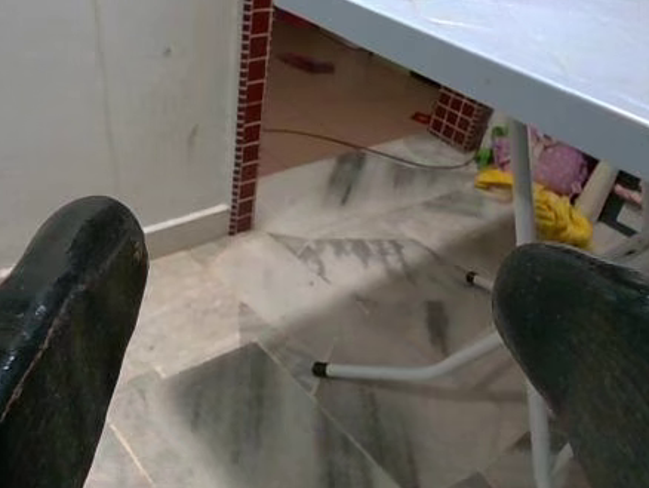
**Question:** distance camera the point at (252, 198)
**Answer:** The point at (252, 198) appears at a camera distance of 1420 millimetres.

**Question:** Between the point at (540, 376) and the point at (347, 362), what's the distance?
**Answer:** The distance of the point at (540, 376) from the point at (347, 362) is about 1109 millimetres.

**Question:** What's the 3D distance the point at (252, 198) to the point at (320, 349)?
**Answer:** The straight-line distance between the point at (252, 198) and the point at (320, 349) is 415 millimetres.

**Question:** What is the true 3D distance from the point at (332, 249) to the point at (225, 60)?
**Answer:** Taking depth into account, the point at (332, 249) and the point at (225, 60) are 515 millimetres apart.

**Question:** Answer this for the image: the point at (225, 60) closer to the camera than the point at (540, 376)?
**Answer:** No.

